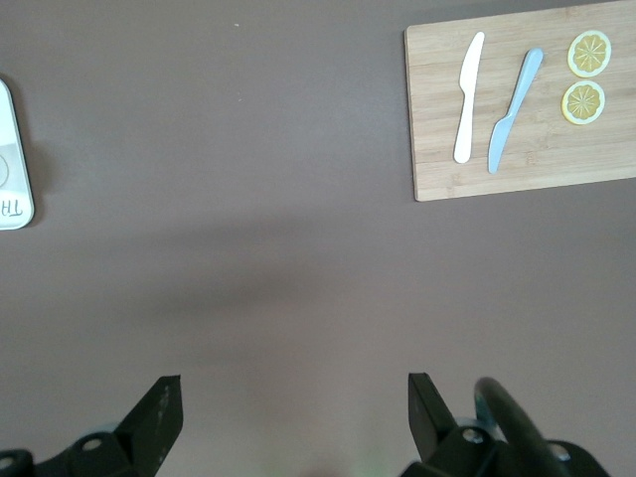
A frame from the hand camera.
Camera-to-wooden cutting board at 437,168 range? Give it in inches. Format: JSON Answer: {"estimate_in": 21.6}
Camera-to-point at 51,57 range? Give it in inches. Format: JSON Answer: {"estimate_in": 20.8}
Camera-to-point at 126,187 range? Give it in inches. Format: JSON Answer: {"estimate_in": 22.1}
